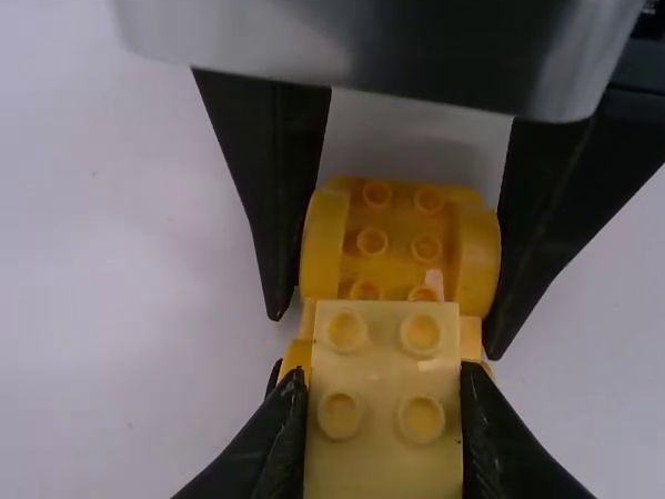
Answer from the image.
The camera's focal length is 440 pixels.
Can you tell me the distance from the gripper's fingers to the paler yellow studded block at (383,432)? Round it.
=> 1 cm
